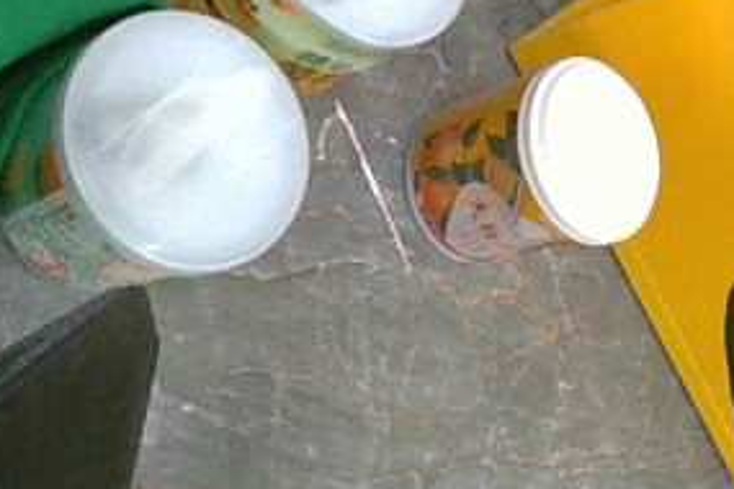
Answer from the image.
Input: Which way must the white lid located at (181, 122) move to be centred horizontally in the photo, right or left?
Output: right
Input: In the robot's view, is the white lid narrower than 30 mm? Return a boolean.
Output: false
